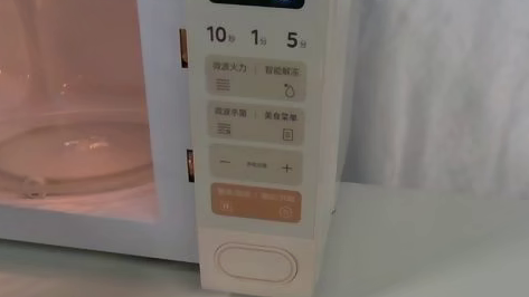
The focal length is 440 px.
The true length of the oval door button @ [258, 261], not its pixel size, is 5.8 cm.
From where the picture was taken, the oval door button @ [258, 261] is about 29.9 cm away.
